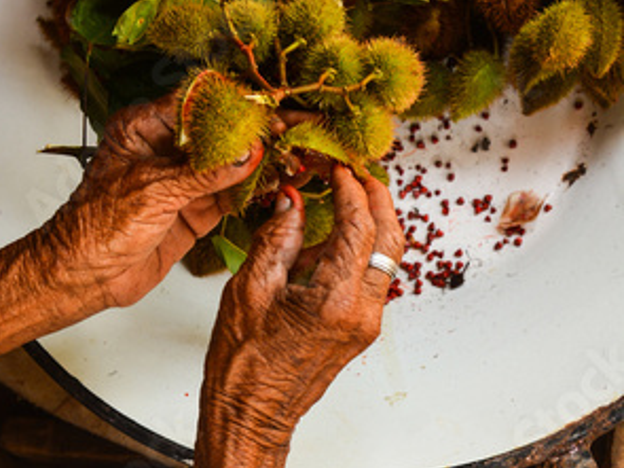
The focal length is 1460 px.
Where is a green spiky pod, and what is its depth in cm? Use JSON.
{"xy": [218, 119], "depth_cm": 61.6}
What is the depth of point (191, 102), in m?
0.623
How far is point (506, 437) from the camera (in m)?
0.820
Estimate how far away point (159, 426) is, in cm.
82.2
